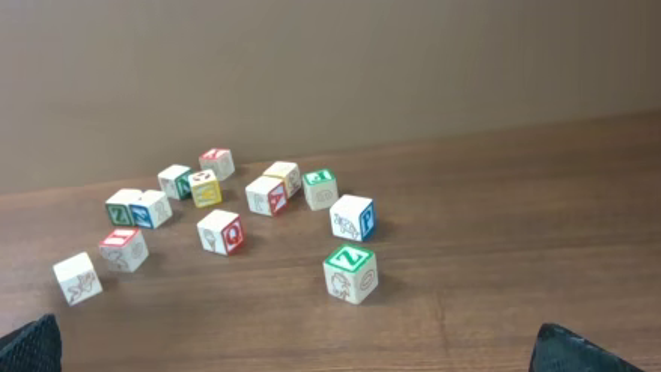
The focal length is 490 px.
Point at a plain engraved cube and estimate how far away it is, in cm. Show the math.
Location: (350, 264)
Opposite edges: (346, 244), (356, 303)
Span in pixels = √((356 - 346)² + (303 - 244)²) = 60 px
Real span ≈ 4.6 cm
Depth = focal length · real span / span in pixels = 490 · 4.6 / 60 = 37.6 cm
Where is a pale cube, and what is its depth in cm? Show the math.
Location: (219, 228)
Opposite edges: (215, 211), (227, 253)
Span in pixels = √((227 - 215)² + (253 - 211)²) = 44 px
Real span ≈ 4.2 cm
Depth = focal length · real span / span in pixels = 490 · 4.2 / 44 = 46.8 cm
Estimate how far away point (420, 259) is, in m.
0.411
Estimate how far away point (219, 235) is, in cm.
45.5
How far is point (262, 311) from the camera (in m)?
0.385
